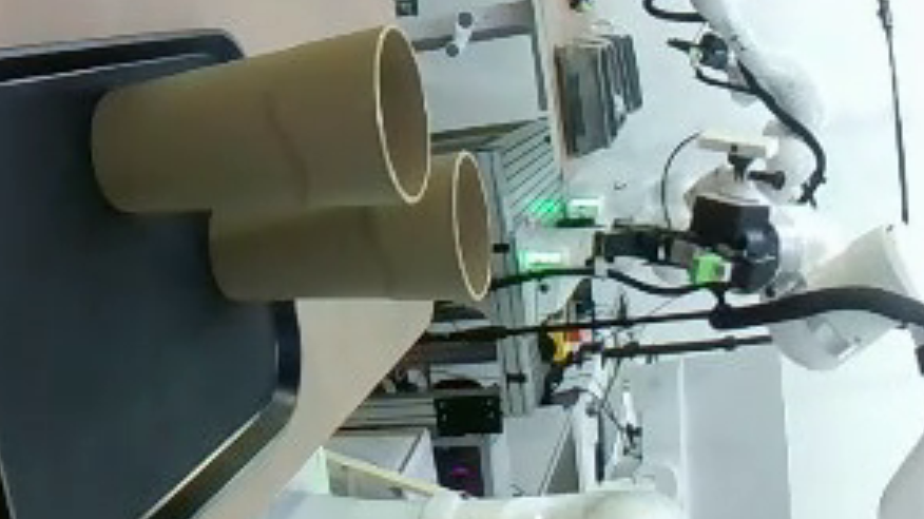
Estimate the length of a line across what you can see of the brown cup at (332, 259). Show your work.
True size ≈ 16.6 cm
Edges: (220, 287), (487, 221)
Size in pixels = √((487 - 220)² + (287 - 221)²) = 275 px
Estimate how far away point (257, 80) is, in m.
0.535
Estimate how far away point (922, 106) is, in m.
3.162
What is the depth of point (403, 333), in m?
1.055
